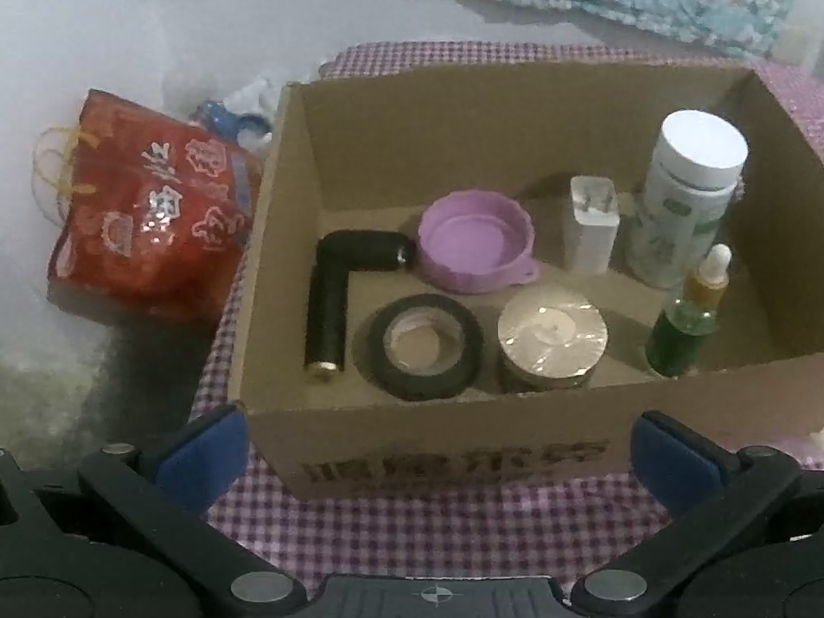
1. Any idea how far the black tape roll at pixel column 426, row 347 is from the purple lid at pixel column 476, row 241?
approximately 7.7 centimeters
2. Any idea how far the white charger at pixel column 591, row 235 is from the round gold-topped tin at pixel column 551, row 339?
approximately 7.5 centimeters
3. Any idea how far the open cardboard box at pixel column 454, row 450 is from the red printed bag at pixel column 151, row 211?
approximately 58.1 centimeters
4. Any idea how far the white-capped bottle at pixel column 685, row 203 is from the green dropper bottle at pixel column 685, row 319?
approximately 6.3 centimeters
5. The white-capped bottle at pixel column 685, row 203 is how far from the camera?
approximately 29.9 centimeters
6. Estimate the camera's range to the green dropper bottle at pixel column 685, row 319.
approximately 28.0 centimeters
